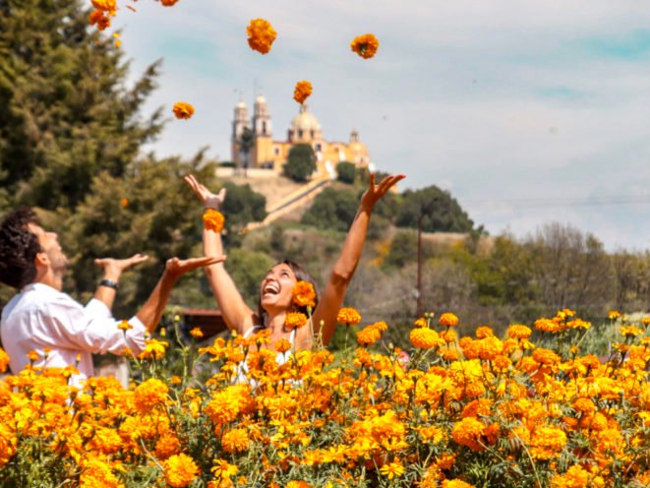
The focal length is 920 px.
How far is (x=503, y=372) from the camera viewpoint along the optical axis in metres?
2.73

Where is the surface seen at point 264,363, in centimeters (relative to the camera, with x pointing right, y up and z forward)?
(-18, -35, 272)

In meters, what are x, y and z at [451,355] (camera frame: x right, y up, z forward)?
(0.39, -0.34, 2.84)

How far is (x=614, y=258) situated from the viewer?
25.9m

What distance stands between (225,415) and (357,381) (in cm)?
56

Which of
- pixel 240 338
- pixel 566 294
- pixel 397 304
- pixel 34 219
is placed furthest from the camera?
pixel 397 304

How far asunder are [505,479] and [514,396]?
0.82 feet

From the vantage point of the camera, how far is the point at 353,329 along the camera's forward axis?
16.4 meters

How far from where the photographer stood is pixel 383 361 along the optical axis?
2.80 meters

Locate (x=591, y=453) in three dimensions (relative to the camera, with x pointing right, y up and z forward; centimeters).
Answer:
(71, -56, 246)

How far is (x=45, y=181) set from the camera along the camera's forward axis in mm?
20484

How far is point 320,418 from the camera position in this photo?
8.75 ft

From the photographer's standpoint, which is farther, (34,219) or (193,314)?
(193,314)

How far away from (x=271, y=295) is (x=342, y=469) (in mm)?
1313

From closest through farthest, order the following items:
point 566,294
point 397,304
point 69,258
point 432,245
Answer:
point 69,258 < point 566,294 < point 397,304 < point 432,245

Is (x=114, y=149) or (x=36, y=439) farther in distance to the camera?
(x=114, y=149)

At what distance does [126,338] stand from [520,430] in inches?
59.2

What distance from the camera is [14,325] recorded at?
3555 millimetres

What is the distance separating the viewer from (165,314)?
815 inches

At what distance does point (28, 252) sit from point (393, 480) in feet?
6.31

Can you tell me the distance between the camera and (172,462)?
2286 millimetres

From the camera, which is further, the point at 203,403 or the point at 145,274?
the point at 145,274

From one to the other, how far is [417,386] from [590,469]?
1.67 ft
